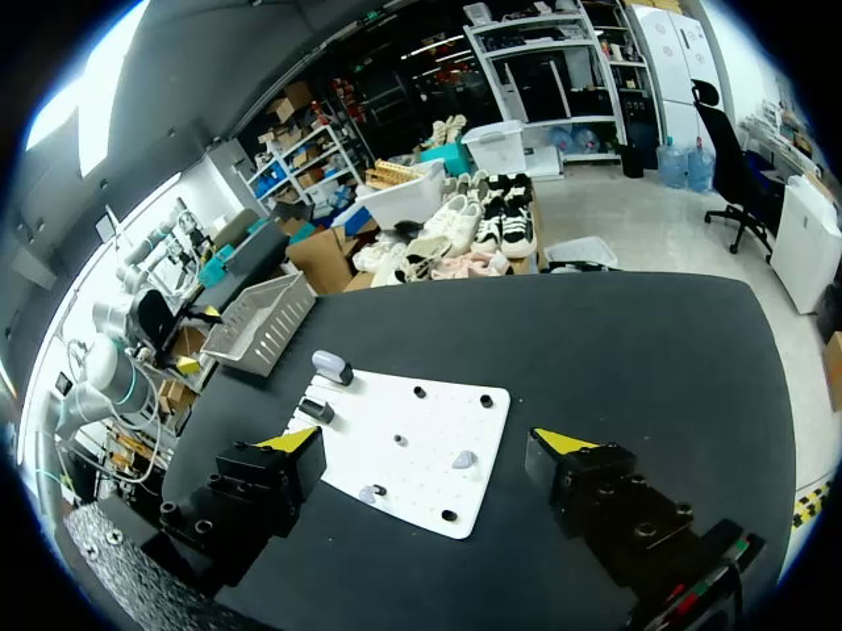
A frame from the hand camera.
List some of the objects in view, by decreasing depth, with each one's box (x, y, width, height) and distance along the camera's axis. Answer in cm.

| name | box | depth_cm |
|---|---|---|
| cardboard box | [299, 167, 25, 21] | 326.5 |
| cardboard box | [292, 146, 30, 22] | 294.2 |
| cardboard box | [287, 230, 66, 64] | 160.3 |
| white plastic bin | [357, 159, 89, 71] | 114.3 |
| cardboard box | [345, 272, 29, 20] | 108.6 |
| white plastic bin | [462, 121, 64, 53] | 108.4 |
| white sneaker | [445, 202, 38, 56] | 92.7 |
| black and white sneaker | [471, 196, 34, 58] | 85.0 |
| white sneaker | [387, 235, 64, 50] | 82.8 |
| black and white sneaker | [500, 200, 37, 59] | 77.9 |
| gray plastic basket | [201, 272, 113, 104] | 46.6 |
| white pegboard | [287, 371, 223, 168] | 26.8 |

